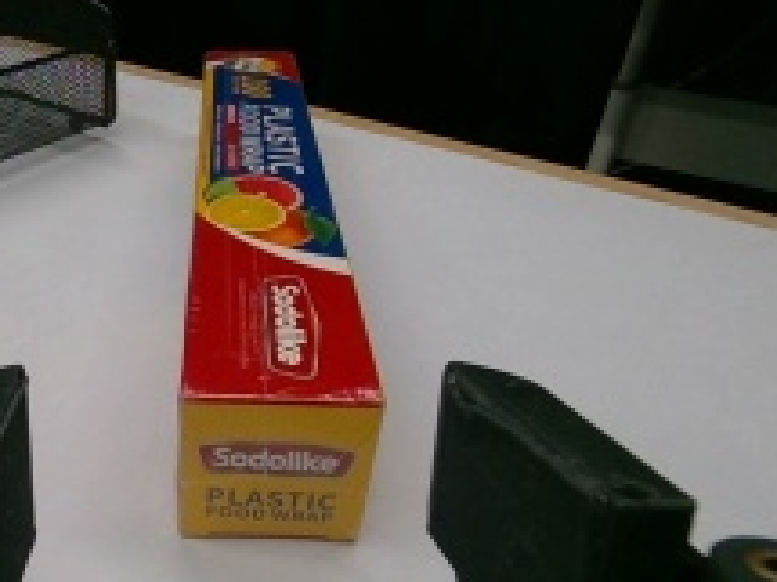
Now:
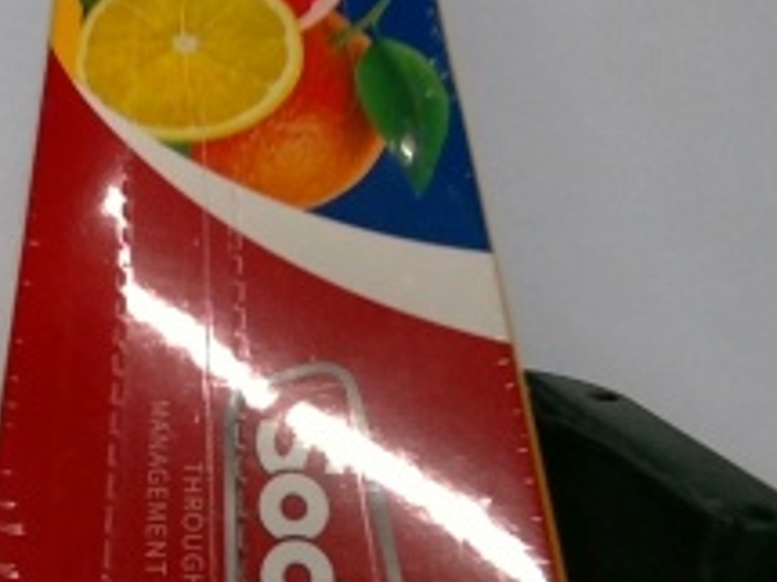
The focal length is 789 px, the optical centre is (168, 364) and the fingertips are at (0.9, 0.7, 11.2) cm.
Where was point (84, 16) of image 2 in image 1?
[207, 204]
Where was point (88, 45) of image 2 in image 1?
[210, 210]
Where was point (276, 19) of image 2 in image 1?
[276, 208]
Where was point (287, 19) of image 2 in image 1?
[280, 208]
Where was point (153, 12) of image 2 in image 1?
[233, 204]
